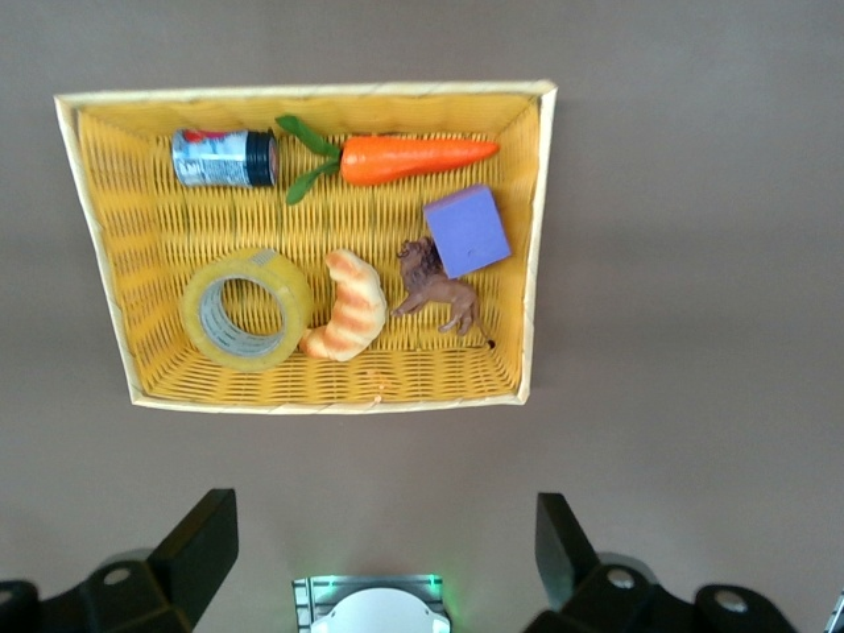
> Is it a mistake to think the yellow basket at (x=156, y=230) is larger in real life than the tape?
no
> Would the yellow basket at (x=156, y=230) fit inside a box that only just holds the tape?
no
